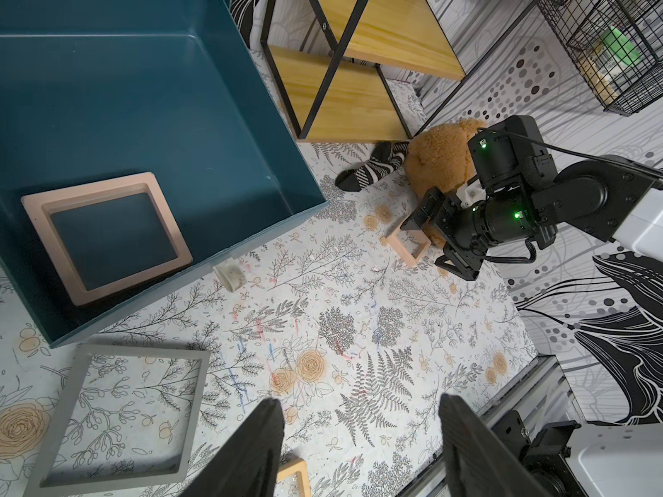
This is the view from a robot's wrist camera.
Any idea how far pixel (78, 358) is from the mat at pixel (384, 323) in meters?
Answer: About 0.359 meters.
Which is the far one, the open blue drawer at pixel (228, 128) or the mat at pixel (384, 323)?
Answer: The mat is the farther one.
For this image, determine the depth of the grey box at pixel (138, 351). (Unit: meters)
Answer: About 0.298 meters from the camera.
